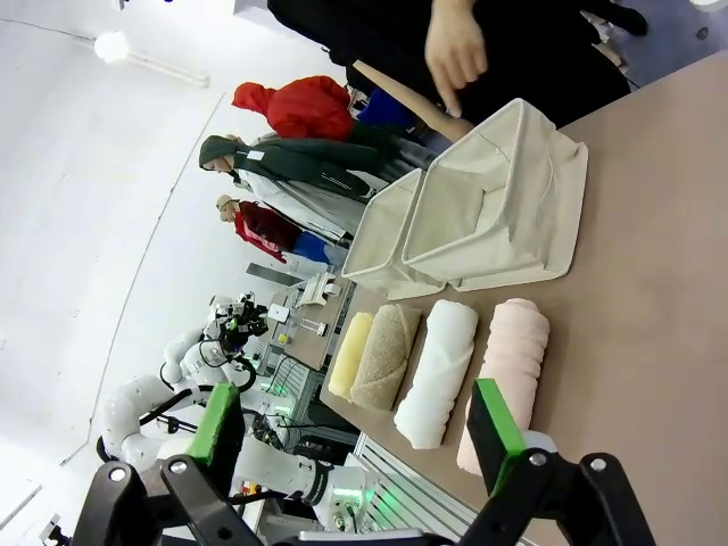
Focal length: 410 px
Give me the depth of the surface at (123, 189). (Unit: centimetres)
approximately 445.2 centimetres

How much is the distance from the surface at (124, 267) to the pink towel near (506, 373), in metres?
approximately 4.999 metres

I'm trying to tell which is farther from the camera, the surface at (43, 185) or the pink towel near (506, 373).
the surface at (43, 185)

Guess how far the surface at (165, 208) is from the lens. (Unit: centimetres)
approximately 473.9 centimetres

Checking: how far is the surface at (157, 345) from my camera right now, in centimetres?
approximately 452.3 centimetres

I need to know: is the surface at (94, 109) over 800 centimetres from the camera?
no

